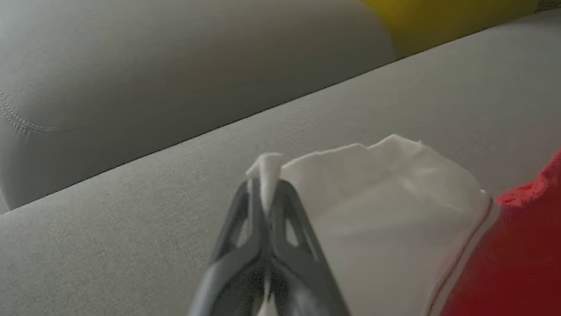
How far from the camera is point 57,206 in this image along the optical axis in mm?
293

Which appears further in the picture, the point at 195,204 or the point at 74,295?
the point at 195,204

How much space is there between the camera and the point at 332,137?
338 mm

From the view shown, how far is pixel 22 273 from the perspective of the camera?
252mm

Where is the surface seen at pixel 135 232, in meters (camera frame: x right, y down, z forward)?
(-0.094, 0.048, 0.272)

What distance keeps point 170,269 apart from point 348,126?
18.0cm

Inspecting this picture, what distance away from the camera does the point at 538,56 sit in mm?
444

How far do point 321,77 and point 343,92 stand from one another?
174 mm

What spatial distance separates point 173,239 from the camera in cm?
26.9

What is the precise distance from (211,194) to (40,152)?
0.802ft

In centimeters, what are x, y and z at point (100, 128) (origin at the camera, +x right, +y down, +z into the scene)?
(-19.5, -3.2, 44.2)

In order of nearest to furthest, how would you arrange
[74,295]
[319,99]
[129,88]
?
[74,295] < [319,99] < [129,88]

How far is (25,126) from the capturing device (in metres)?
0.424

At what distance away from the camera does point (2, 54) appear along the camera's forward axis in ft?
1.564

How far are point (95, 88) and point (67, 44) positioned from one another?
0.282 feet

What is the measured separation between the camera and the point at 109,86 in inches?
17.58

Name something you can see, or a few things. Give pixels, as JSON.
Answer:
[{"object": "white sleeve panel", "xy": [391, 214]}]

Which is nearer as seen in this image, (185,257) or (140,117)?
(185,257)
